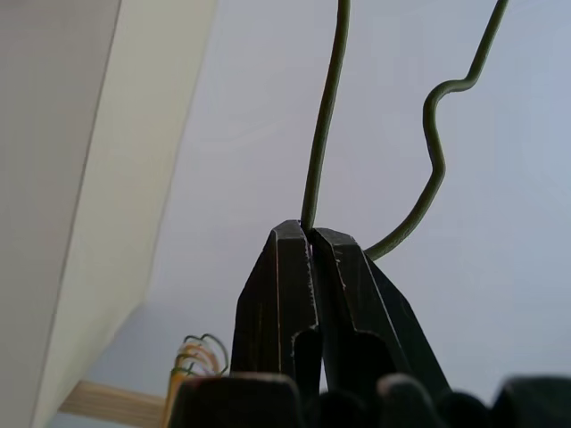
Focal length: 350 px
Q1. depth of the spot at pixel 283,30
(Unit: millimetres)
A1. 582

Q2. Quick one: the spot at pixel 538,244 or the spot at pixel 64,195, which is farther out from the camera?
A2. spot at pixel 538,244

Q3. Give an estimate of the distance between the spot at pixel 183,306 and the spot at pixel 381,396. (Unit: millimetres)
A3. 629

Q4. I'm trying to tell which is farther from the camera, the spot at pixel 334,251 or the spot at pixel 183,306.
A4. spot at pixel 183,306

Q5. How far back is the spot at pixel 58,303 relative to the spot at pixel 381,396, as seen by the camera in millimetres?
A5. 247

